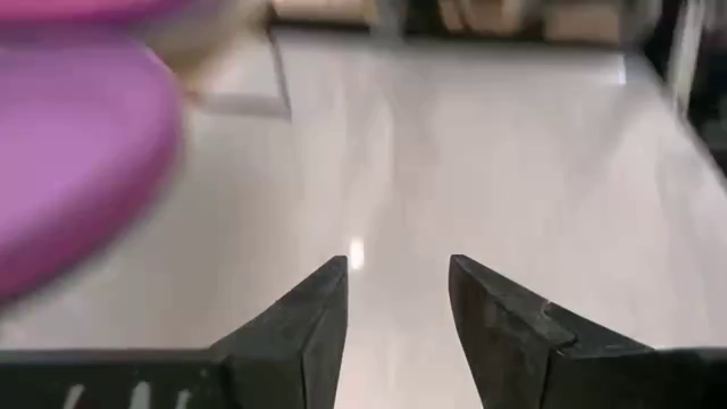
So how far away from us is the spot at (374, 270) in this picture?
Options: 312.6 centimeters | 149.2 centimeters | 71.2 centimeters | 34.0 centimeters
34.0 centimeters

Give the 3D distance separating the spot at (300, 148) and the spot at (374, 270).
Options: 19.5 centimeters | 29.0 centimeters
19.5 centimeters

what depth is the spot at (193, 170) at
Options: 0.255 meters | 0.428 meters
0.428 meters

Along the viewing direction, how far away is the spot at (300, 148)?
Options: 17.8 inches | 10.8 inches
17.8 inches

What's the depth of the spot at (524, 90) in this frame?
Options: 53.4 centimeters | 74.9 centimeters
53.4 centimeters

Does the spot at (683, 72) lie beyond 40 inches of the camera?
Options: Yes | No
No

